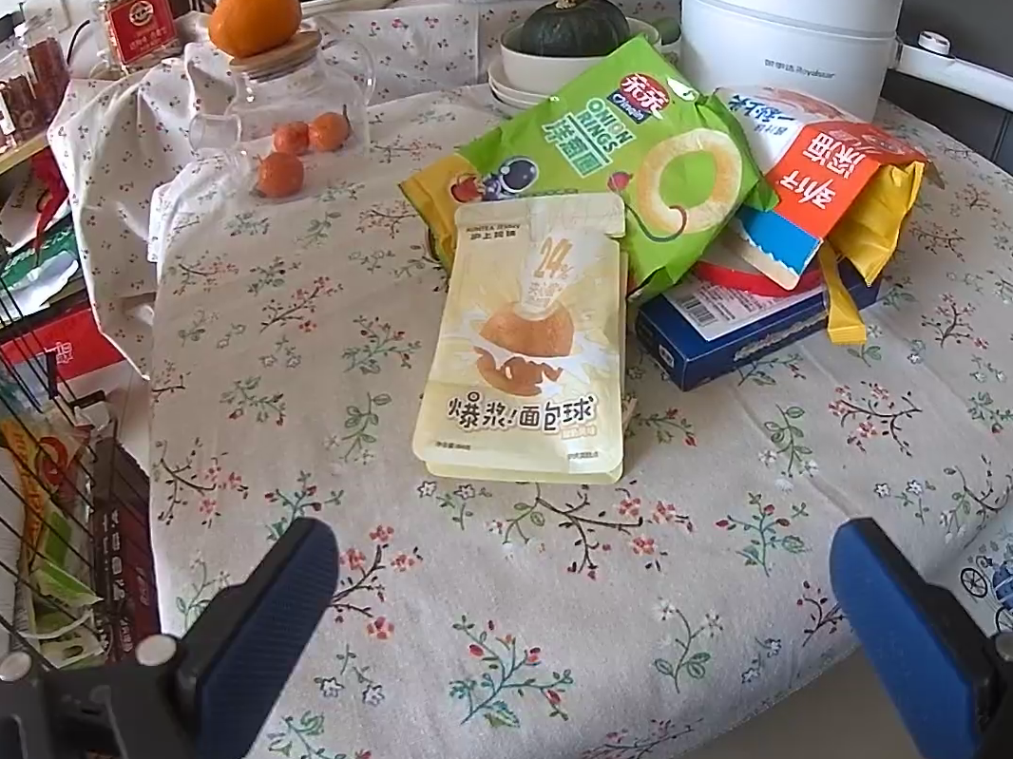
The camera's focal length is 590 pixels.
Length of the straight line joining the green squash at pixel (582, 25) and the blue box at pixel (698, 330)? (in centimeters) 31.8 centimeters
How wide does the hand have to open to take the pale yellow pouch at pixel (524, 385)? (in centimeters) 9.2 centimeters
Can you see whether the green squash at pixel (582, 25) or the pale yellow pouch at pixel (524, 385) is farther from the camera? the green squash
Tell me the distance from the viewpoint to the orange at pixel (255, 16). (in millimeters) 347 millimeters
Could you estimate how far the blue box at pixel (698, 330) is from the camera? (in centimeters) 29.5 centimeters
